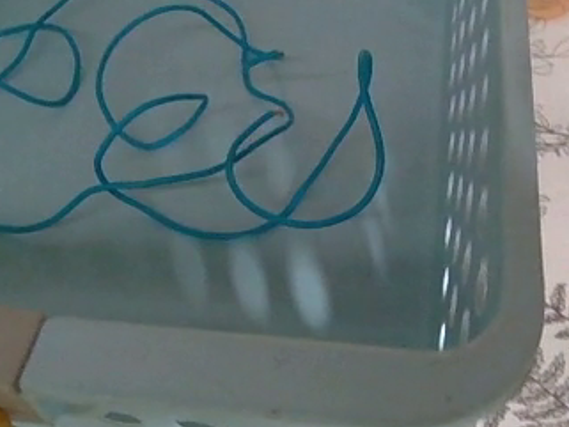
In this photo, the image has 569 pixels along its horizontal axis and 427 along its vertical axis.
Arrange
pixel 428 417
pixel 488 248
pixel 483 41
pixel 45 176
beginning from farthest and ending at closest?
pixel 45 176 → pixel 483 41 → pixel 488 248 → pixel 428 417

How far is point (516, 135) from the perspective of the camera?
108 mm

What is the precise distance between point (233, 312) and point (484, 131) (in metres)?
0.086

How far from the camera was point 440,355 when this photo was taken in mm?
88

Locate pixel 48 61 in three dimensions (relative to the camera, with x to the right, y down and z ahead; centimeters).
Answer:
(-8.2, -5.4, 24.9)

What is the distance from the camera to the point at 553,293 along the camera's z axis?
18.3 cm

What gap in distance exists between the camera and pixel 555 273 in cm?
18.6

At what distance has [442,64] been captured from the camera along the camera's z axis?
230mm

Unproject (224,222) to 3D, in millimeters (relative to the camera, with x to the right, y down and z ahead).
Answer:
(-17, 2, 200)

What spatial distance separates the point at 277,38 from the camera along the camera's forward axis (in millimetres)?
248

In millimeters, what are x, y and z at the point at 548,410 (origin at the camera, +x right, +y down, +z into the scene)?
(64, 48, 164)

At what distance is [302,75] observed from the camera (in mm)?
234

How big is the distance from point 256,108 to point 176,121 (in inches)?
1.02

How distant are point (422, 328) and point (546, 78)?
0.115 m

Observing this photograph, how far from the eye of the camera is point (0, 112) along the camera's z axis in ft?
0.769

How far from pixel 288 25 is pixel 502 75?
0.481ft

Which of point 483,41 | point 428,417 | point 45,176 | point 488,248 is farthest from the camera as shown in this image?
point 45,176

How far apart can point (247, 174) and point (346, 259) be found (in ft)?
0.141

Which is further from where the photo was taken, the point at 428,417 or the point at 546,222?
the point at 546,222

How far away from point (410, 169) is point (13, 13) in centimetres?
16.6

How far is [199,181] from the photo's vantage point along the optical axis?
0.210 metres

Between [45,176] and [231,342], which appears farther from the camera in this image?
[45,176]
